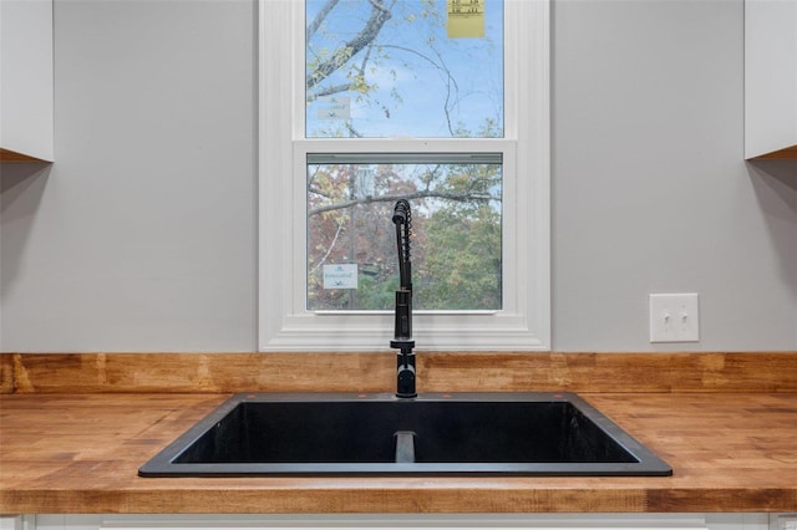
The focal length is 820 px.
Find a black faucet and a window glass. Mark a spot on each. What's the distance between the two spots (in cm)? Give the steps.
Black faucet: at (402, 304), depth ≈ 165.9 cm
Window glass: at (435, 230), depth ≈ 181.4 cm
Difference across the image ≈ 17.0 cm
Depth difference = 181.4 − 165.9 = 15.5 cm
Straight-line distance = √(difference across the image² + depth difference²) = √(17.0² + 15.5²) = 23.0 cm
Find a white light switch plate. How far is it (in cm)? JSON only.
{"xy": [674, 317], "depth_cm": 176.6}
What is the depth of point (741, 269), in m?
1.772
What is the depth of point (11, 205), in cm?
178.0
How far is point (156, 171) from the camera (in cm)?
178.3
